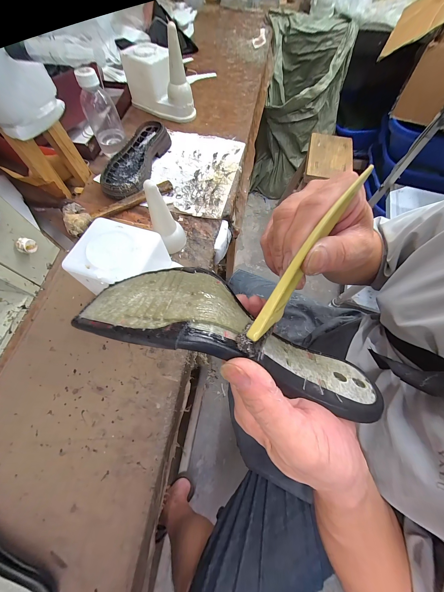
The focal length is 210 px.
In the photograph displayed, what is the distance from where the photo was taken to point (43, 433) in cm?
29.8

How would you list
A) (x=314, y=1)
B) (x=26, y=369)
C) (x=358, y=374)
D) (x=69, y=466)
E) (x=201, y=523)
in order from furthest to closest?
(x=314, y=1)
(x=201, y=523)
(x=26, y=369)
(x=69, y=466)
(x=358, y=374)

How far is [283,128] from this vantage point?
1069mm

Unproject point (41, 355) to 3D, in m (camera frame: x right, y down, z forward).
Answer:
(-0.297, 0.098, 0.341)

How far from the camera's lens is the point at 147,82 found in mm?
590

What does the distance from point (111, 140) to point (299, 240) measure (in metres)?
0.623

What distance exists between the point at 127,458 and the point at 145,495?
0.050 meters

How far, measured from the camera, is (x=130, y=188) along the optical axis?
464 mm

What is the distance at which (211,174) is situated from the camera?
0.519m

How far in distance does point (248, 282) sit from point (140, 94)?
0.659m

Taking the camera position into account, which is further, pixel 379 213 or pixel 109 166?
pixel 379 213

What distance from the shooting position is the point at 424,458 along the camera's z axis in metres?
0.175

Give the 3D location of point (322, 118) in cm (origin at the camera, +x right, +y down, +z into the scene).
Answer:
(53.5, -94.7, 110.9)

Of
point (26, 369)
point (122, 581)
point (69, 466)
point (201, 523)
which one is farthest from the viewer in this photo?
point (201, 523)

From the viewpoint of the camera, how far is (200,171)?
1.735 ft

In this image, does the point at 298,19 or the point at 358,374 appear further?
the point at 298,19

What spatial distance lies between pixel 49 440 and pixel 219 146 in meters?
0.703

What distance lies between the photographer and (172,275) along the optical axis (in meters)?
0.169

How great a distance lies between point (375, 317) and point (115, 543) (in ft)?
1.519

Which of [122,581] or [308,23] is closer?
[122,581]

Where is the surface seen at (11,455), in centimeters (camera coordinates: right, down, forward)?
(-28.9, 22.0, 28.6)

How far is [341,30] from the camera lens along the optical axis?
35.61 inches

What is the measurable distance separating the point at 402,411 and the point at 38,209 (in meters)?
0.726
